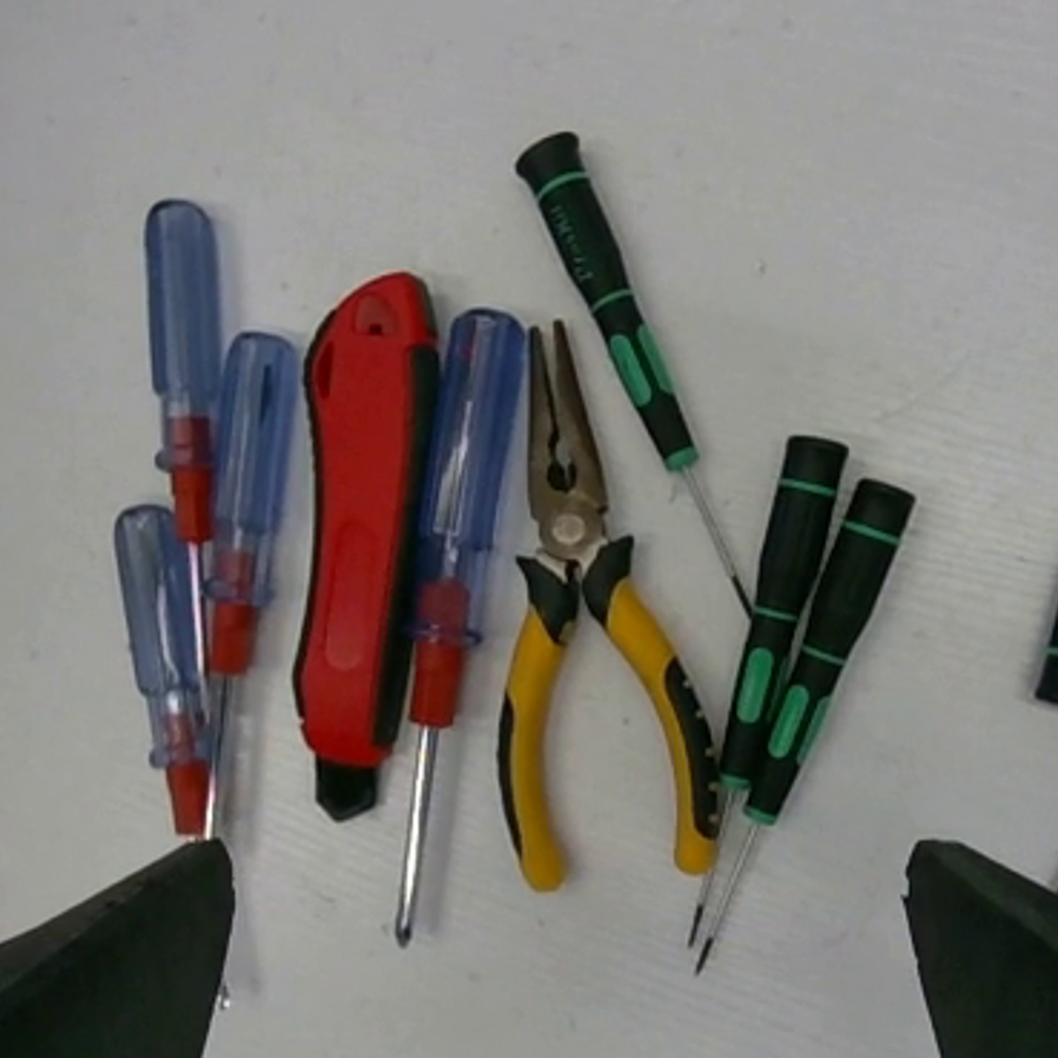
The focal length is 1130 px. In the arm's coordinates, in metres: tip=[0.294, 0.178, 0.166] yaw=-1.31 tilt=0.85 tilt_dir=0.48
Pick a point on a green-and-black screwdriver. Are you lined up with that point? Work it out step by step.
Green-and-black screwdriver: at (881, 508)
Spot straight below the gripper: (717, 769)
Gap right in the image ~ 0.044 m
Gap up in the image ~ 0.069 m
Image right, in the arm's axes = (cos(yaw), sin(yaw)) = (cos(-1.31), sin(-1.31)) = (0.258, -0.966)
Image up, in the arm's axes = (-sin(yaw), cos(yaw)) = (0.966, 0.258)
Move = gap right * image right + gap up * image up = 0.044 * (0.258, -0.966) + 0.069 * (0.966, 0.258) = (0.078, -0.025) m
New position = tip + move = (0.294, 0.178) + (0.078, -0.025) = (0.372, 0.153) m
Distance to move = sqrt(0.078**2 + (-0.025)**2) = 0.082 m
Lined up (within 0.02 m)? 0.082 >= 0.02, so no
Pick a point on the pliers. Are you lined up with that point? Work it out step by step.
Pliers: at (580, 566)
Spot straight below the gripper: (717, 769)
Gap right in the image ~ -0.038 m
Gap up in the image ~ 0.058 m
Image right, in the arm's axes = (cos(yaw), sin(yaw)) = (cos(-1.31), sin(-1.31)) = (0.258, -0.966)
Image up, in the arm's axes = (-sin(yaw), cos(yaw)) = (0.966, 0.258)
Move = gap right * image right + gap up * image up = -0.038 * (0.258, -0.966) + 0.058 * (0.966, 0.258) = (0.046, 0.052) m
New position = tip + move = (0.294, 0.178) + (0.046, 0.052) = (0.340, 0.230) m
Distance to move = sqrt(0.046**2 + 0.052**2) = 0.069 m
Lined up (within 0.02 m)? 0.069 >= 0.02, so no
